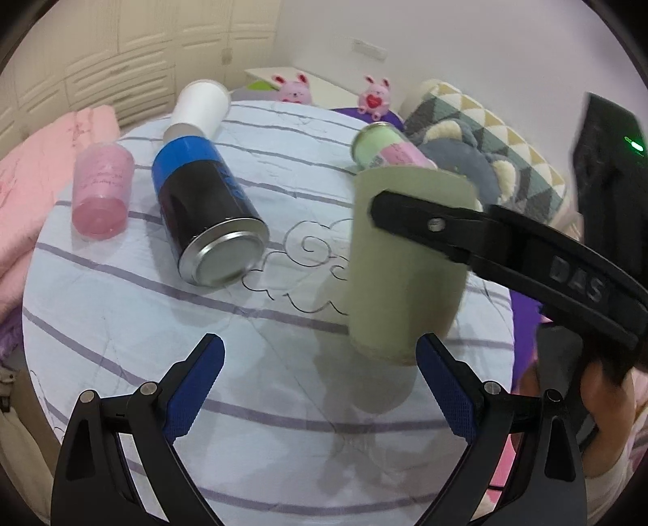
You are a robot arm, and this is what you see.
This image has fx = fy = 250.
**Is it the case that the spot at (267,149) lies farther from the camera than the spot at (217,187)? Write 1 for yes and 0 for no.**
1

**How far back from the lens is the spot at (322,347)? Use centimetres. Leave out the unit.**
15.9

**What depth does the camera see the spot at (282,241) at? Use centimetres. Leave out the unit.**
20.0

